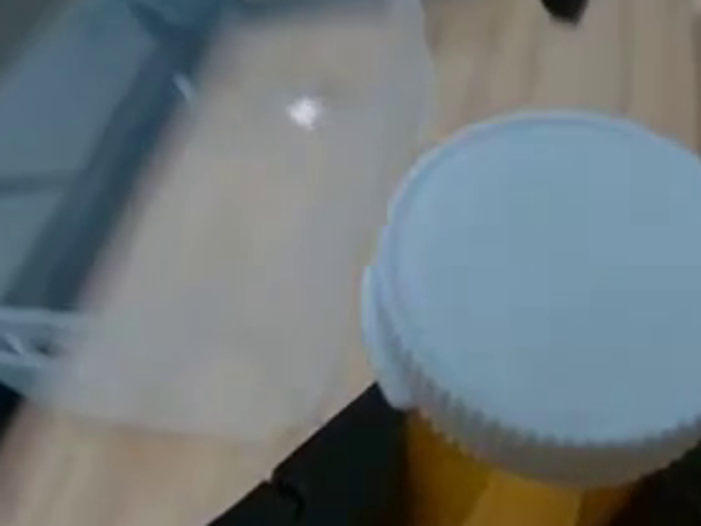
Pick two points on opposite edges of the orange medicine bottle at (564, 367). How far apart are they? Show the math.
Actual size ≈ 2.8 cm
Endpoints: (393, 199), (664, 465)
Apparent size = √((664 − 393)² + (465 − 199)²) = 380 px
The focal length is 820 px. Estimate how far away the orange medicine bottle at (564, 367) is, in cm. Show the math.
Depth = focal length × actual size ÷ apparent size = 820 × 2.8 ÷ 380 = 6.0 cm
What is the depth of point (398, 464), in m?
0.082
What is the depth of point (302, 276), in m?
0.307
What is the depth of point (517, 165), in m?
0.064
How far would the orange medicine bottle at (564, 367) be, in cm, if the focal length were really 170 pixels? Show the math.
Depth = focal length × actual size ÷ apparent size = 170 × 2.8 ÷ 380 = 1.3 cm
